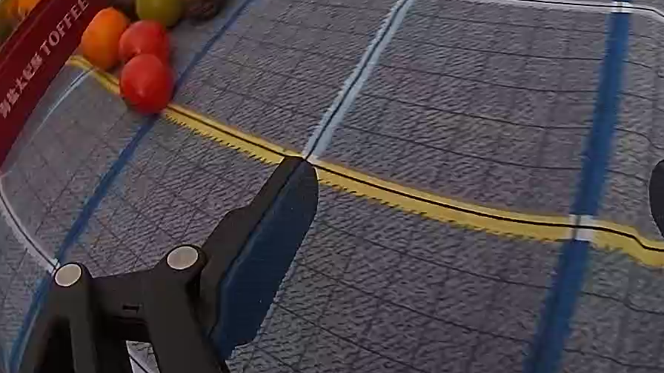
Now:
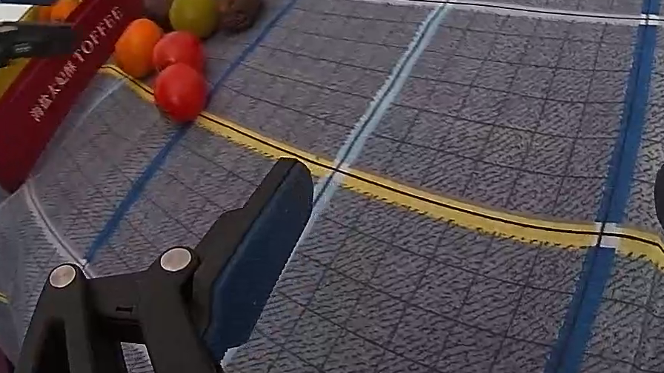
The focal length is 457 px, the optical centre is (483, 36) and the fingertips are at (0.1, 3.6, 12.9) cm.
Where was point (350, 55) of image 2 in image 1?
[318, 43]
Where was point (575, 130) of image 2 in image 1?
[547, 120]
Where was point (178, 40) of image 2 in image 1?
[144, 29]
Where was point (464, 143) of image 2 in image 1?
[434, 133]
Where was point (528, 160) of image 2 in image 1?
[499, 150]
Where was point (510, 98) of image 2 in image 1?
[481, 87]
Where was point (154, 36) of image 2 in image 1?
[120, 26]
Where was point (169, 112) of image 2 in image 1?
[135, 105]
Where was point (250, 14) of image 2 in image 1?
[216, 2]
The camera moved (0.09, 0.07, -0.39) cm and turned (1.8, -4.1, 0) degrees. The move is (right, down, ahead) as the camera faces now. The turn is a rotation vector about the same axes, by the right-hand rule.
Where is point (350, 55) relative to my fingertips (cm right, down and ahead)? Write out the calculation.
In image 1: (318, 43)
Lens distortion: small
With the camera's turn undone = (318, 43) rotated by (-1.8, 4.1, 0) degrees = (354, 57)
Shift in x = 354 - 350 = 4 px, too small to triangulate
Estimated depth ≈ 22.3 cm
Right of the camera ≈ -6.7 cm
Down from the camera ≈ 0.9 cm
From the fingertips = (right, down, depth) - fingertips = (-6.7, 0.9, 22.3) - (0.1, 3.6, 12.9) = (-6.8, -2.7, 9.4) cm
If I closed now, would that point be between the fingertips? no
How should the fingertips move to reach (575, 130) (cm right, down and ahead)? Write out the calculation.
In image 1: (547, 120)
Lens distortion: small
With the camera's turn undone = (547, 120) rotated by (-1.8, 4.1, 0) degrees = (581, 136)
Shift in x = 581 - 575 = 6 px, too small to triangulate
Estimated depth ≈ 16.4 cm
Right of the camera ≈ 3.4 cm
Down from the camera ≈ 3.5 cm
From the fingertips = (right, down, depth) - fingertips = (3.4, 3.5, 16.4) - (0.1, 3.6, 12.9) = (3.3, -0.1, 3.5) cm
If I closed now, would that point be between the fingertips? no
